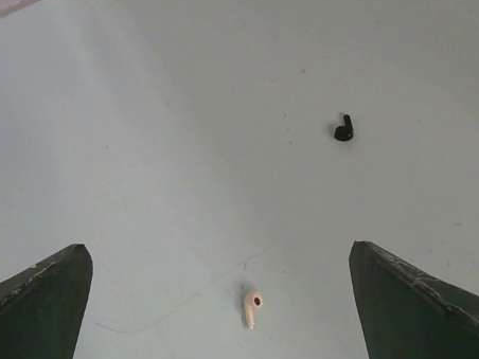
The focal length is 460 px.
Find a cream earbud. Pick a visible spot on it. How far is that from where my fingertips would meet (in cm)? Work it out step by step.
Where the fingertips would meet: at (218, 255), depth ≈ 14.9 cm
Cream earbud: at (252, 302), depth ≈ 37.9 cm
Ahead = object depth − fingertip depth = 37.9 − 14.9 = 23.0 cm
Right of the fingertips ≈ 2.6 cm
Down from the fingertips ≈ 6.9 cm
Distance = √(ahead² + right² + down²) = √(23.0² + 2.6² + 6.9²) = 24.2 cm
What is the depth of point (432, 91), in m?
0.455
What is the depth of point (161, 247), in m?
0.412
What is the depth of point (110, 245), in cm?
41.7
